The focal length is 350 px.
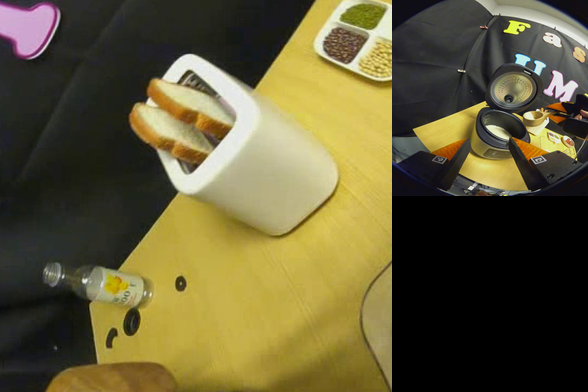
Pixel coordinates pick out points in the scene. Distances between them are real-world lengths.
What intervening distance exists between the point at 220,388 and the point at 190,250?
25.5cm

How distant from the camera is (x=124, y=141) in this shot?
1.980 feet

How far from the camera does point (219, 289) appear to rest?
1.585 ft

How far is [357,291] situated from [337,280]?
30 millimetres

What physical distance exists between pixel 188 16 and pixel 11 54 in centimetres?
30.7

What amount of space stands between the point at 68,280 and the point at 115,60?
416 mm

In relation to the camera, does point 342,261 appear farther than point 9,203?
No

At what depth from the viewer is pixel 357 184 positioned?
375 millimetres

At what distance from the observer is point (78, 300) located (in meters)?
0.75

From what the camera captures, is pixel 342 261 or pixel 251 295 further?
pixel 251 295

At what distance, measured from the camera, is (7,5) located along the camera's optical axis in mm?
405

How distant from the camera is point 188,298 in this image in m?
0.52

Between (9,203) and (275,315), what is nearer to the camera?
(275,315)

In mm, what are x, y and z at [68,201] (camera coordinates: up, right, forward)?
(-8, -235, 611)

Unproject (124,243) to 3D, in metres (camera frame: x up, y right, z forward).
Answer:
(-0.114, -0.149, 0.706)

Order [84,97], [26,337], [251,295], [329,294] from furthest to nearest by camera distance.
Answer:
[26,337] > [84,97] > [251,295] > [329,294]

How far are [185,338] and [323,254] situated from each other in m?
0.26

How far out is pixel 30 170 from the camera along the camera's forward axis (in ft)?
1.80

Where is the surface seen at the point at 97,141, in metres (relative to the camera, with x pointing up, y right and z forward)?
(0.110, -0.165, 0.581)

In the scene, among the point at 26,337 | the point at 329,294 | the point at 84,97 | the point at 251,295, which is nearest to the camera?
the point at 329,294

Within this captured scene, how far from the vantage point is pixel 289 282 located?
397 millimetres

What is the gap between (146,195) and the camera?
2.210ft

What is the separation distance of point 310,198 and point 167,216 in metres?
0.35
